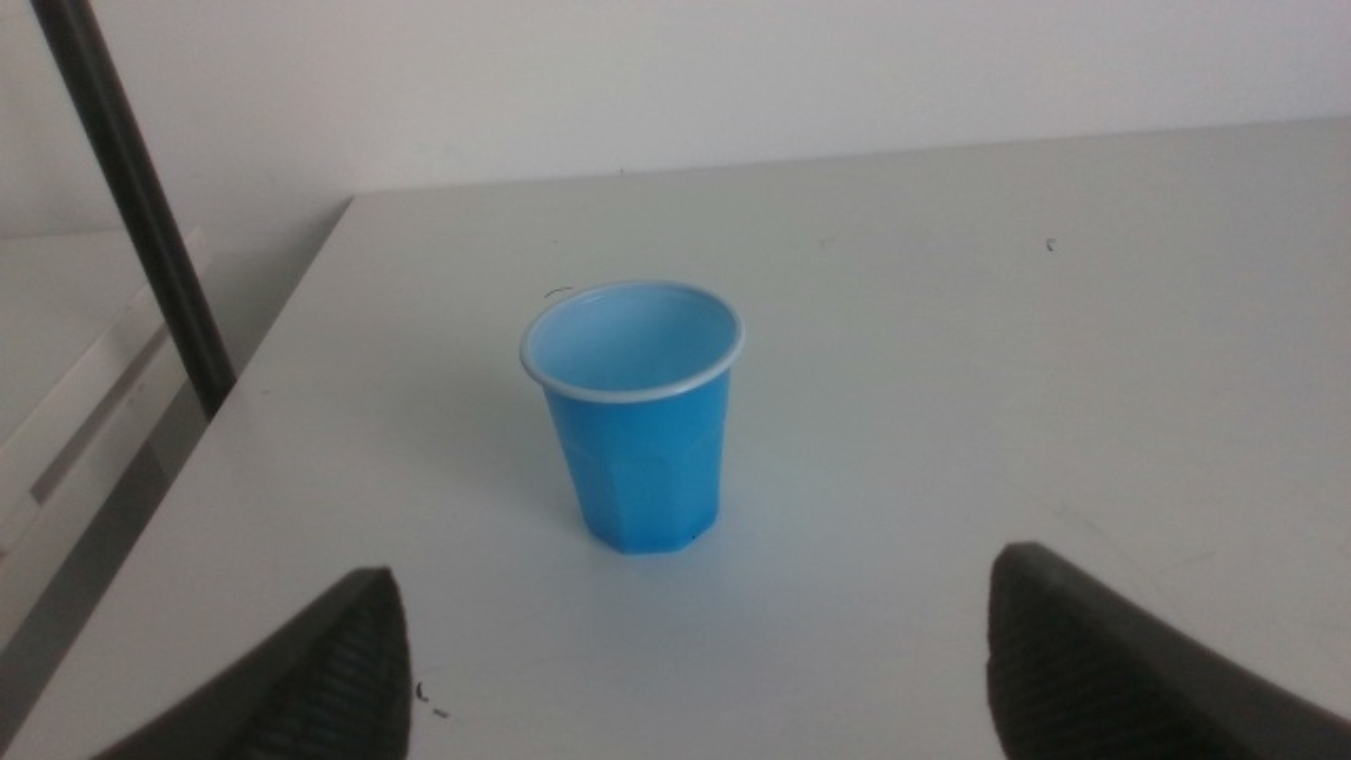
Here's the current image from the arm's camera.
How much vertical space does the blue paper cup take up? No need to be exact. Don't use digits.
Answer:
seven centimetres
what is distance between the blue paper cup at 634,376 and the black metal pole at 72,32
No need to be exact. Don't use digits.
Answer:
twenty-five centimetres
